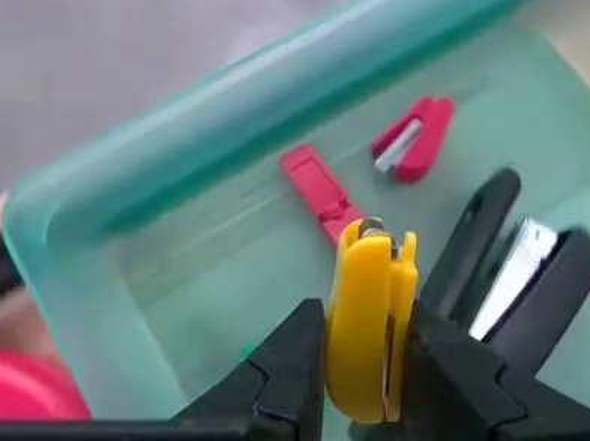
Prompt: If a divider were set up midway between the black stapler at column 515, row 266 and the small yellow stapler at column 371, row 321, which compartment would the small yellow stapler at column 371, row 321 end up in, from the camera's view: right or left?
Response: left

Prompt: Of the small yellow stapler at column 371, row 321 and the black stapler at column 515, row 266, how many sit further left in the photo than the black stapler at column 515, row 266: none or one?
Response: one

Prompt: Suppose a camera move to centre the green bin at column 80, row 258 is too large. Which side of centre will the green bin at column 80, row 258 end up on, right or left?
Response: right

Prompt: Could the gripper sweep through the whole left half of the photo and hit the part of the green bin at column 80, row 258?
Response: yes

